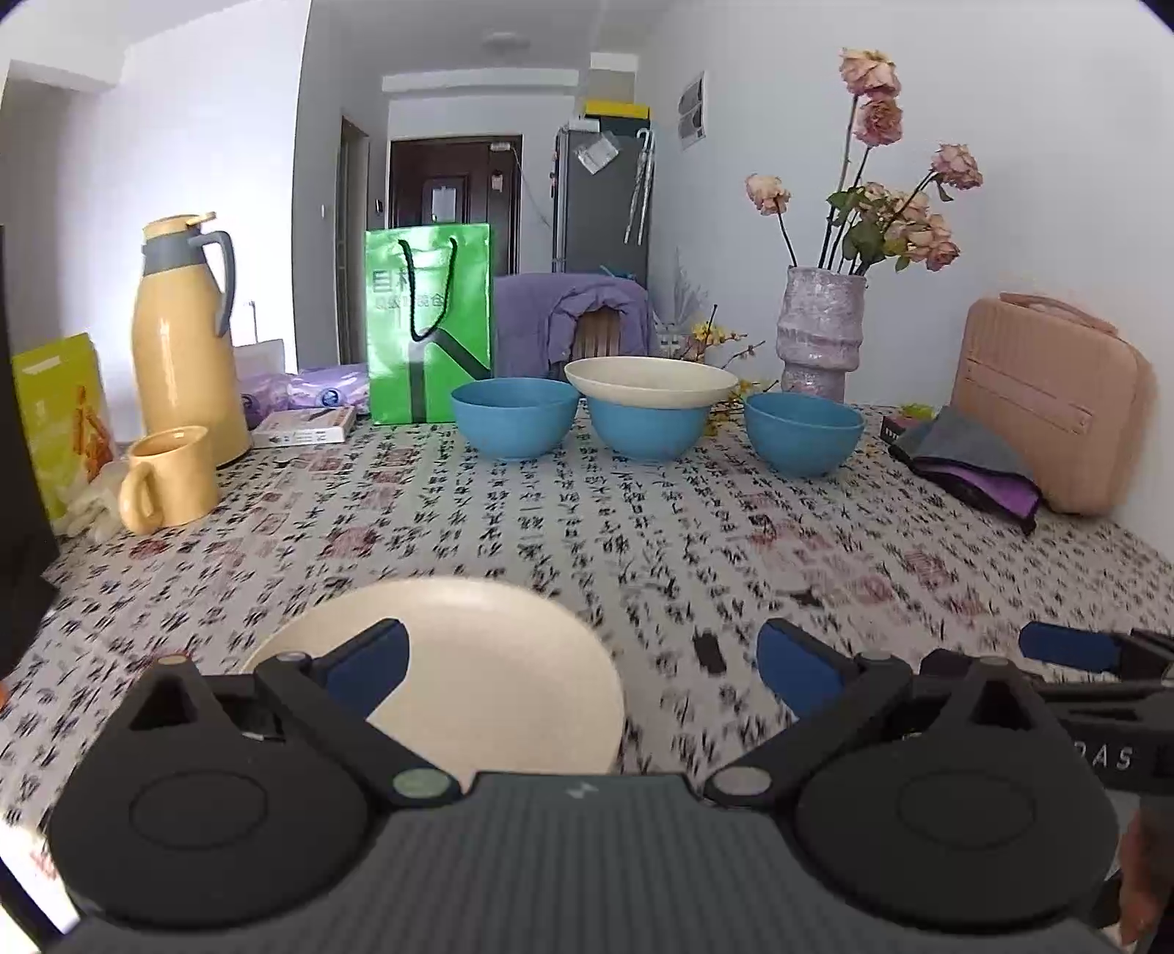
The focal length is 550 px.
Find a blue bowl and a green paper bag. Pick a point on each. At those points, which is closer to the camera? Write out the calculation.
Blue bowl: pixel (515, 419), depth ≈ 54.9 cm
Green paper bag: pixel (430, 326), depth ≈ 68.6 cm
Depths: 54.9 < 68.6
Answer: blue bowl
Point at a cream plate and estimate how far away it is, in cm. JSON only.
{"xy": [511, 684], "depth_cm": 28.6}
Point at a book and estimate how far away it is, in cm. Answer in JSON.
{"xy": [315, 425], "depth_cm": 64.9}
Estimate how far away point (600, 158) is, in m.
2.811
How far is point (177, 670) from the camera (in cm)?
7.3
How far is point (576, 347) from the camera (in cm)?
136.4
